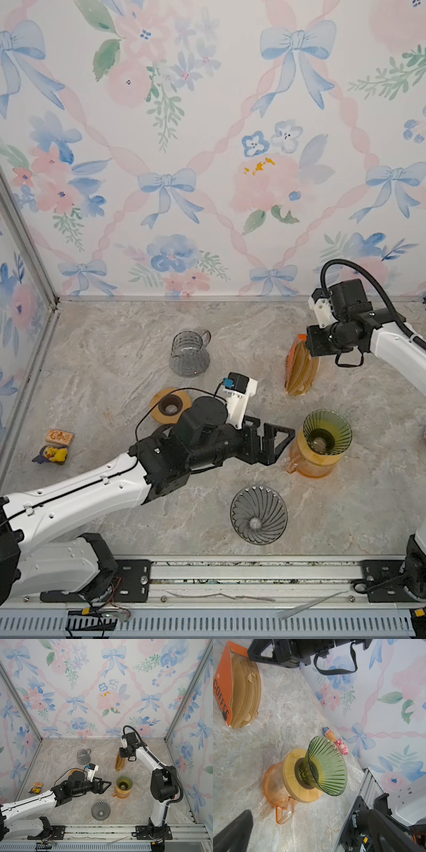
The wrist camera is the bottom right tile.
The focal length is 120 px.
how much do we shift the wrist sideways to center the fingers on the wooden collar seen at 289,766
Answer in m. 0.038 m left
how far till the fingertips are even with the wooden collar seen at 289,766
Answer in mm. ~121 mm
